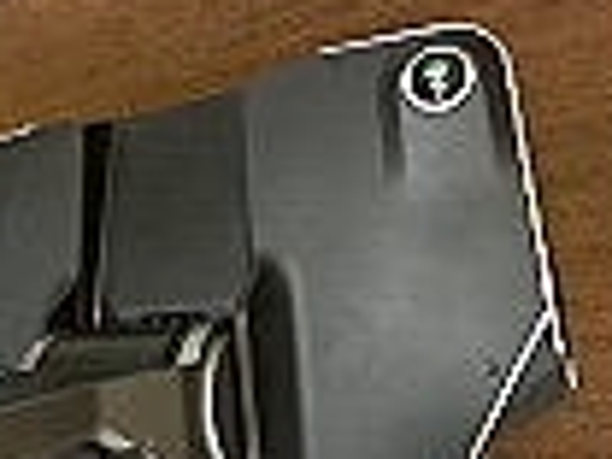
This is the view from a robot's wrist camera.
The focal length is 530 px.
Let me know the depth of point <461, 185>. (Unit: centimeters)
Its depth is about 43.8 cm.
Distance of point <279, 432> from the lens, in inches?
Roughly 16.9 in from the viewpoint.
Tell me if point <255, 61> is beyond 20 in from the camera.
yes
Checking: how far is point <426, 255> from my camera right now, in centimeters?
Roughly 43.5 cm.
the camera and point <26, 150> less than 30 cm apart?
no
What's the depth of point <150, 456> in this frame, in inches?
The depth is 12.2 in.
